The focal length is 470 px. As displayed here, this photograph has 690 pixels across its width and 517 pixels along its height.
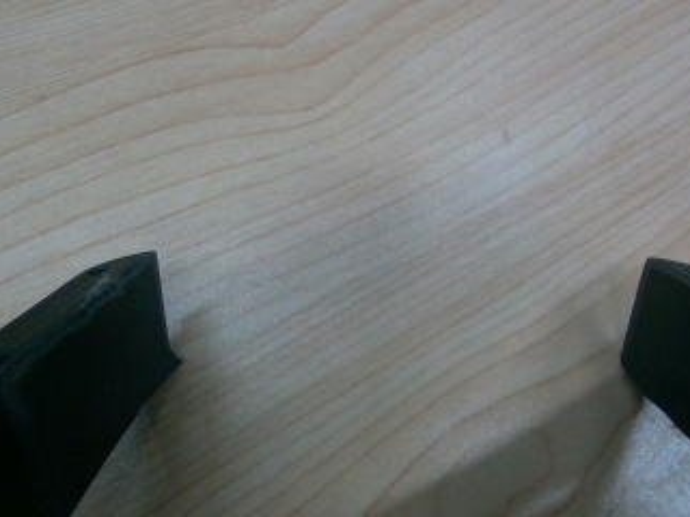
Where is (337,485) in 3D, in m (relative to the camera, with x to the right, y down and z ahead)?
(-0.001, 0.042, 0.087)

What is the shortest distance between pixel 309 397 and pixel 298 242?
0.034 meters

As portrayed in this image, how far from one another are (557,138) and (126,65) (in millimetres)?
118

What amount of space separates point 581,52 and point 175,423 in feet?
0.460

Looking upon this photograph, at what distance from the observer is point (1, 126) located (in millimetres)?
122

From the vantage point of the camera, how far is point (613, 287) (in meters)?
0.102

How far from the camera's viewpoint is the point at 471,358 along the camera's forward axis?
9.6cm

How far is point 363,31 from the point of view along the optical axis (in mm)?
135

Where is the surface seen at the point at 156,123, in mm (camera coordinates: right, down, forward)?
(-49, -35, 122)

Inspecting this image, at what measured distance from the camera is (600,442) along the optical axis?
0.089m

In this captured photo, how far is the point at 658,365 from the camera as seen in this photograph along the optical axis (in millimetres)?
77

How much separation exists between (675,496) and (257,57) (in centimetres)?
14.0

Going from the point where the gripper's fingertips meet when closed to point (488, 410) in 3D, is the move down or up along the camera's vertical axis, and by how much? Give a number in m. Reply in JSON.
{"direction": "down", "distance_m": 0.022}

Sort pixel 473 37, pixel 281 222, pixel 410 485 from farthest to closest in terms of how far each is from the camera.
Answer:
pixel 473 37, pixel 281 222, pixel 410 485

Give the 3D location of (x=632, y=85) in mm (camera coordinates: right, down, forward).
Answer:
(78, -47, 126)

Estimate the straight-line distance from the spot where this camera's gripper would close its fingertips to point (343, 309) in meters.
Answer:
0.018

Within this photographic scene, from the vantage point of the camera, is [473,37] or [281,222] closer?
[281,222]

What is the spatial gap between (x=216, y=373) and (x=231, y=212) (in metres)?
0.038

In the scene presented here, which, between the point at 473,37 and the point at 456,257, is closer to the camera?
the point at 456,257

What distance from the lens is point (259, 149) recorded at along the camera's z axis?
0.386 feet

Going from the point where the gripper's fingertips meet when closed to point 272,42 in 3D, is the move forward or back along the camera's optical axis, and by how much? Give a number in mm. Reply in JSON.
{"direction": "forward", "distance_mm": 20}

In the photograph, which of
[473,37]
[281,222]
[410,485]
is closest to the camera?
[410,485]

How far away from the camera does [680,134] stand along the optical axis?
119 millimetres

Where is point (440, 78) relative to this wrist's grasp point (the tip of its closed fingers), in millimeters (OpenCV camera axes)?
(15, -57, 13)

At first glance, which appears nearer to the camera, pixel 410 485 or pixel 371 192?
pixel 410 485

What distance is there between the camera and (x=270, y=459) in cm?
8.9

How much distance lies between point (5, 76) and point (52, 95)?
0.016 m
